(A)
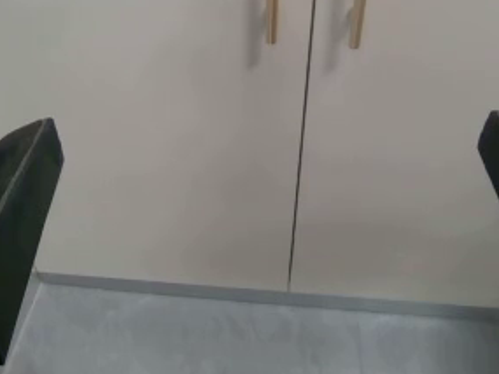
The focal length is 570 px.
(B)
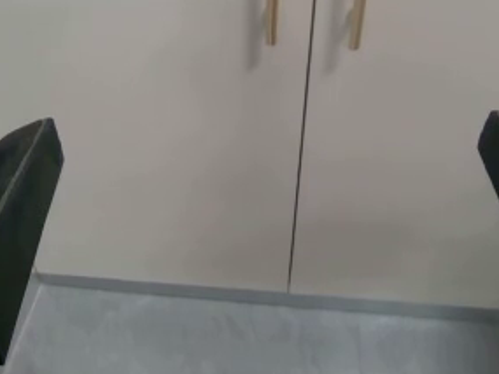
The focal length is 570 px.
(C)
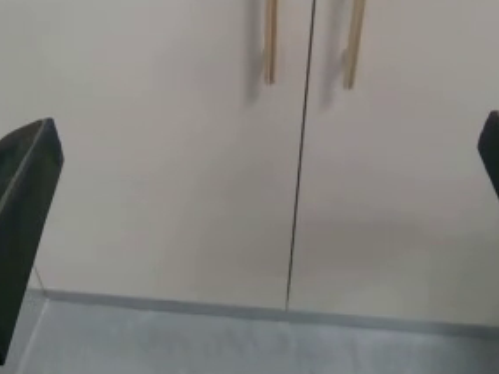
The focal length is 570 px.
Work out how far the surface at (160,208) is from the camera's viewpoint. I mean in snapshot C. The camera is separated from the surface at (160,208) by 75.9 centimeters.
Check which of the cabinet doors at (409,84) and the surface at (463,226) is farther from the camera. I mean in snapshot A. Looking at the cabinet doors at (409,84) and the surface at (463,226), the one further back is the surface at (463,226).
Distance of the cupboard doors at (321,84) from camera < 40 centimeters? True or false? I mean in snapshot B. false
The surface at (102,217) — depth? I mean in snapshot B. The distance between the lens and the surface at (102,217) is 78.3 centimeters.
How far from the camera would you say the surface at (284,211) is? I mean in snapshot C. The picture puts the surface at (284,211) at a depth of 74.6 centimeters.
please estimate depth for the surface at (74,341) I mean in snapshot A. The distance between the lens and the surface at (74,341) is 92.2 centimeters.
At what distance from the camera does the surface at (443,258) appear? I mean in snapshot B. The surface at (443,258) is at a depth of 79.1 centimeters.
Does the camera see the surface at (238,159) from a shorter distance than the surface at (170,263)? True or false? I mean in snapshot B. true
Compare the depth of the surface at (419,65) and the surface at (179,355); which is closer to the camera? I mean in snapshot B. In the depth comparison of the surface at (419,65) and the surface at (179,355), the closer one is the surface at (419,65).
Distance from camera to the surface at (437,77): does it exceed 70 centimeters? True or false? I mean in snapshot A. false
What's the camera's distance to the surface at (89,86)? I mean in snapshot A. The distance between the camera and the surface at (89,86) comes out to 62.3 centimeters.
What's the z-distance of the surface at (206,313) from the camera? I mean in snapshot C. The distance from the camera to the surface at (206,313) is 101.1 centimeters.
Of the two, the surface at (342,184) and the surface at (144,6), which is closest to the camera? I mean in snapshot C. Of the surface at (342,184) and the surface at (144,6), the lower depth value goes to the surface at (144,6).
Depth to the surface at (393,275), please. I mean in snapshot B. The camera is separated from the surface at (393,275) by 82.9 centimeters.
